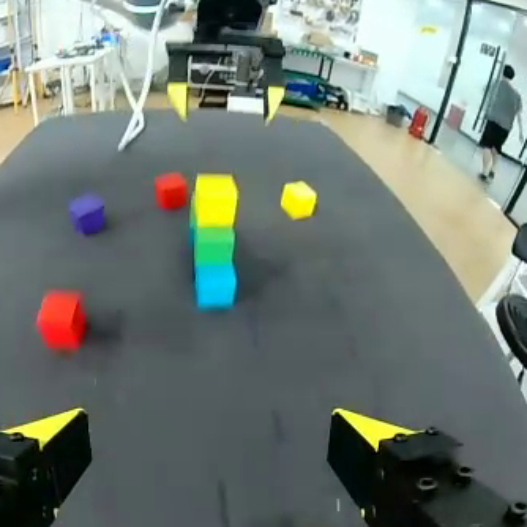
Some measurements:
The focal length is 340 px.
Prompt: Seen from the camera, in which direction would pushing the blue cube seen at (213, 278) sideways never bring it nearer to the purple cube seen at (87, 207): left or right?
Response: right

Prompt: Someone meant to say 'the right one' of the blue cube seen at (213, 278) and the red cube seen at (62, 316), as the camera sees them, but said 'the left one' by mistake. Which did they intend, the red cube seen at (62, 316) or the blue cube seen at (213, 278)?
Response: the blue cube

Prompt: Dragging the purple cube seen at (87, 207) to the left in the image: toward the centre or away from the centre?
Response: away from the centre

